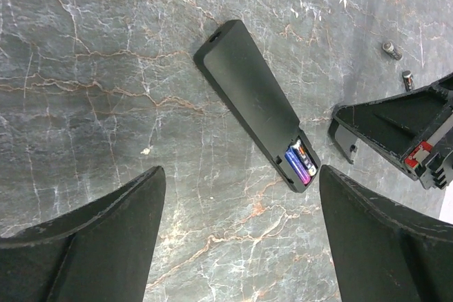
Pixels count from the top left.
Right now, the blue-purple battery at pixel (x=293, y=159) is 4 inches from the gripper tips.
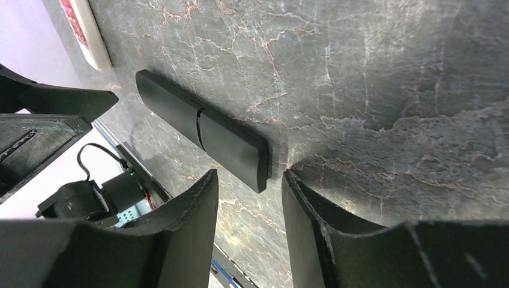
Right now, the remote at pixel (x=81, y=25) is 10 inches from the gripper tips.
